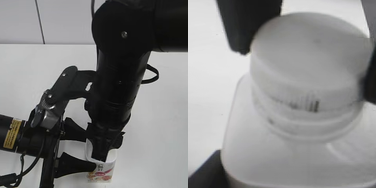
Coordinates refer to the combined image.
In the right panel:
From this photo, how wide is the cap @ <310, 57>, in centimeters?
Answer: 3.4 cm
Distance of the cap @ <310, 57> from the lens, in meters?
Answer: 0.095 m
